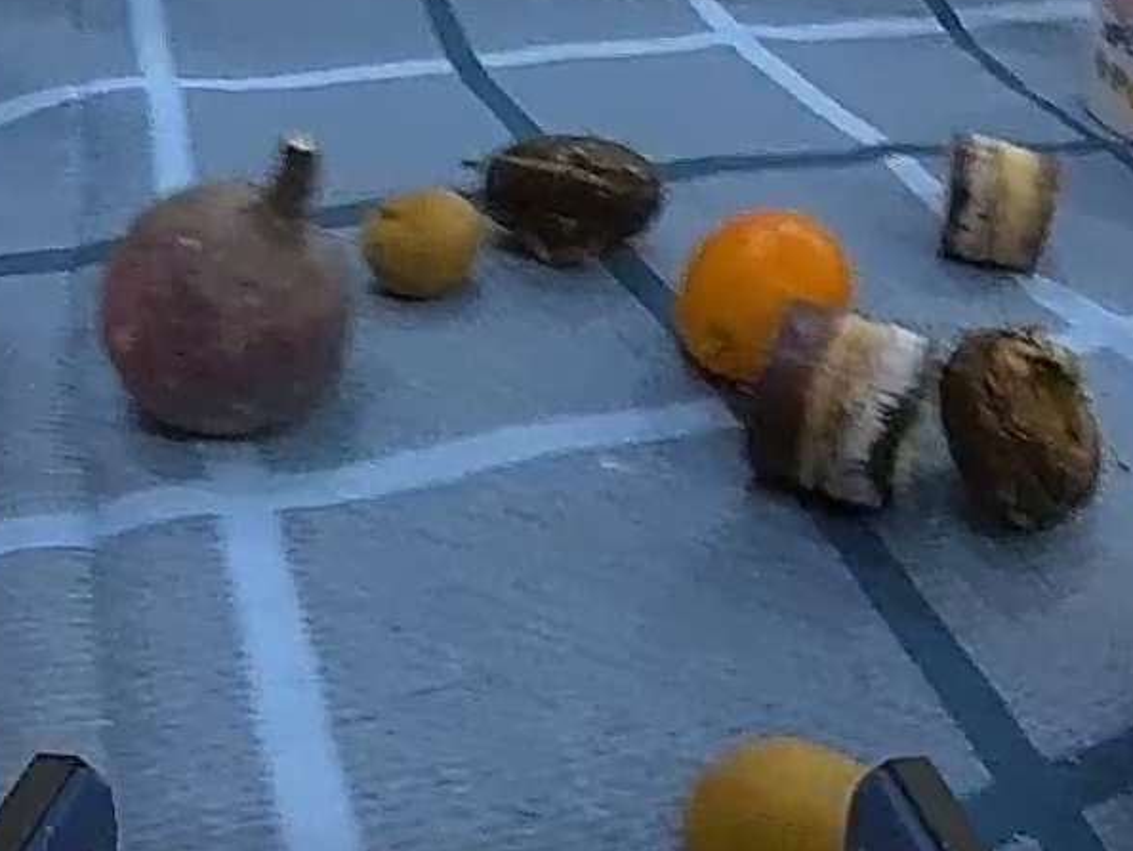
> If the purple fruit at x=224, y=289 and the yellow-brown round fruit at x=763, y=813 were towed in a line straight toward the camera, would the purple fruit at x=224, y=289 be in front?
no
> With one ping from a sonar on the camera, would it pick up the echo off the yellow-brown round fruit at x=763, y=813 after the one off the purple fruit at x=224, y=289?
no
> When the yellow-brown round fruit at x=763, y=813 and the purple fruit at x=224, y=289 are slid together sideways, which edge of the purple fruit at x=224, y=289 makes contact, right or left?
right
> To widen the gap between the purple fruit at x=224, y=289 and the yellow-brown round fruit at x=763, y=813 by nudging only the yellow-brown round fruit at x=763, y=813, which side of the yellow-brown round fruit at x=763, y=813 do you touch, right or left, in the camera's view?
left
